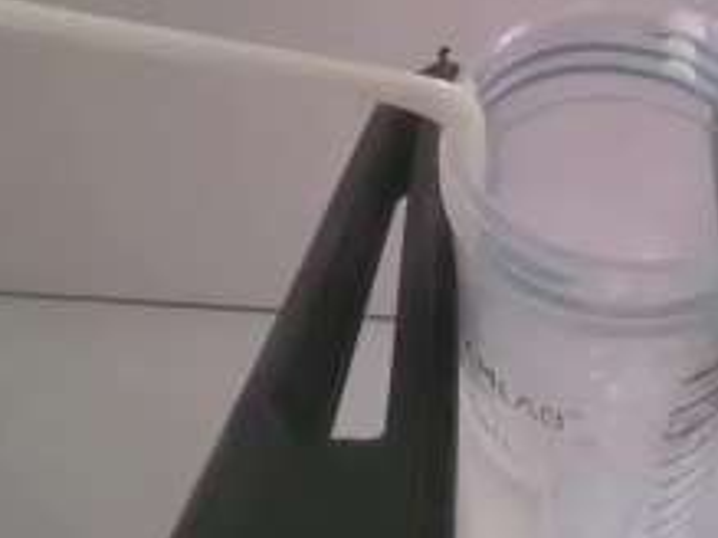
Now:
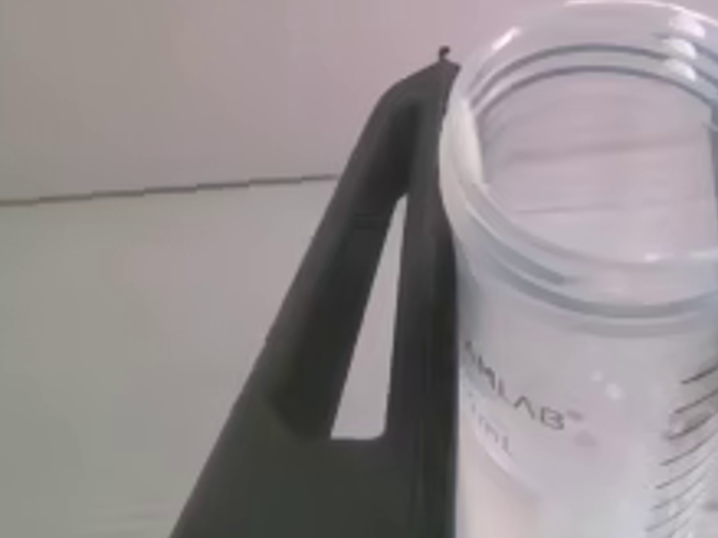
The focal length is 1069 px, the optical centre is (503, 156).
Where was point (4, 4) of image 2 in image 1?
[22, 88]
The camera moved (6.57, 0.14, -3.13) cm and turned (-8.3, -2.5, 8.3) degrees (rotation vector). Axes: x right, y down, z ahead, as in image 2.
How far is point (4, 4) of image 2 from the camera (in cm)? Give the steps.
Same point in image 1: (22, 88)
Lens distortion: small
With the camera's turn undone = (22, 88) rotated by (8.3, 2.5, -8.3) degrees = (54, 1)
Shift in x = 54 - 4 = 50 px
Pixels from centre = 54 - 503 = -449 px
Depth = (focal length · move right - pixels from centre · move ahead) / shift = (1069 · 6.57 - (-449) · (-3.13)) / 50 = (7023.33 - 1405.37) / 50 = 5617.96 / 50 = 112.4 cm
